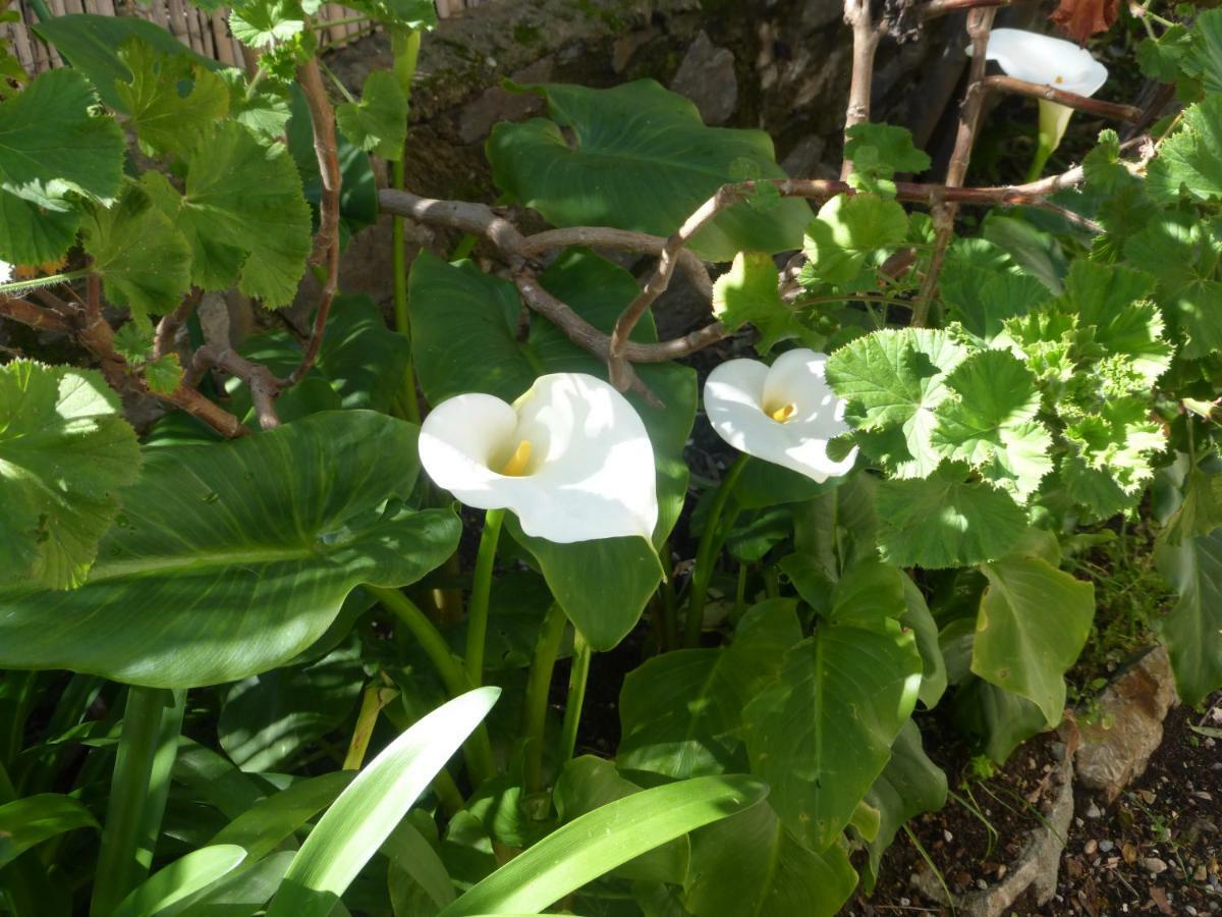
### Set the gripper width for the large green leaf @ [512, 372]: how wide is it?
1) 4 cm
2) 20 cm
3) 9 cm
2

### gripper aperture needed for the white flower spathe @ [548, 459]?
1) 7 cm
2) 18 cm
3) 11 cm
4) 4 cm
3

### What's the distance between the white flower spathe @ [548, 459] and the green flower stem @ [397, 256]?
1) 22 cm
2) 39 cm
2

